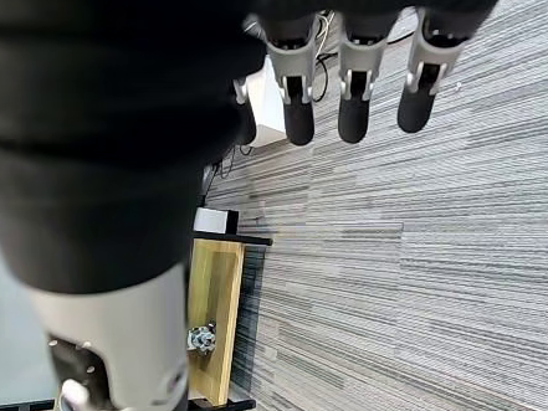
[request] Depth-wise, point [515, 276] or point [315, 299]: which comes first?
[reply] Point [515, 276].
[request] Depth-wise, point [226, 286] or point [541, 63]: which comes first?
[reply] Point [541, 63].
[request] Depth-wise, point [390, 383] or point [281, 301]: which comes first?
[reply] Point [390, 383].
